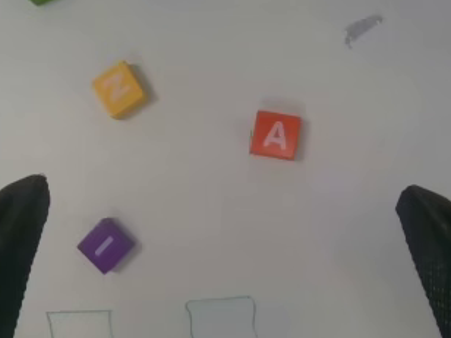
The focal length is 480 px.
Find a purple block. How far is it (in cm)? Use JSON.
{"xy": [106, 246], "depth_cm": 34.4}
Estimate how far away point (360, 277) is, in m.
0.337
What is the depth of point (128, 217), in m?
0.357
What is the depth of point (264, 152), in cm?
32.4
